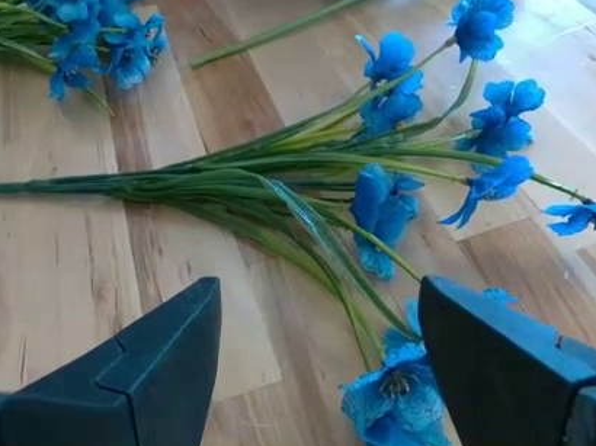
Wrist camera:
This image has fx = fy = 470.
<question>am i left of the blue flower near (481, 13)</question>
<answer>Yep</answer>
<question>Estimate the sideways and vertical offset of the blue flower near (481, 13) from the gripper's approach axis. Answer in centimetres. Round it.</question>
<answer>Right: 7 cm, then up: 7 cm</answer>
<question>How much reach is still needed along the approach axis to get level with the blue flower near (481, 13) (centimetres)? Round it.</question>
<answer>About 12 cm</answer>
